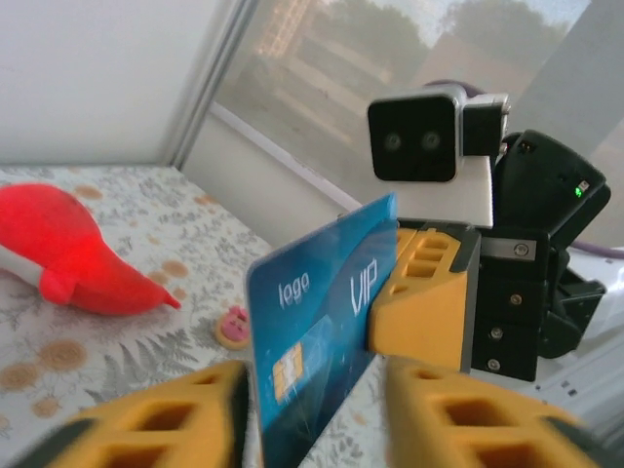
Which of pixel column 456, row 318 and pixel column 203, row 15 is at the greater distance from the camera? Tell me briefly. Pixel column 203, row 15 is the farther one.
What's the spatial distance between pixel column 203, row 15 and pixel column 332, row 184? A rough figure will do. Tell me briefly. About 43 cm, straight-line.
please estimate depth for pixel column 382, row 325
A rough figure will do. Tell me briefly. The camera is 12 cm from pixel column 382, row 325.
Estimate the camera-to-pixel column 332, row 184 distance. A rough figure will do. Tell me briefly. It's roughly 85 cm from the lens.
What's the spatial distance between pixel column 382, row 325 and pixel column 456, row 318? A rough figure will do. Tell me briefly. Best guess: 3 cm.
